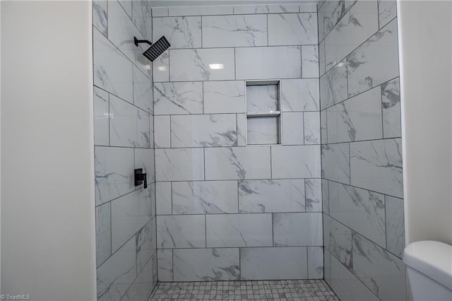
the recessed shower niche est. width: 0.3 m
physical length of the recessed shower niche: 0.6 m
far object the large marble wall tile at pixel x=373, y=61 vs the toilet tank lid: the large marble wall tile
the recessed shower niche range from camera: 2.3 m
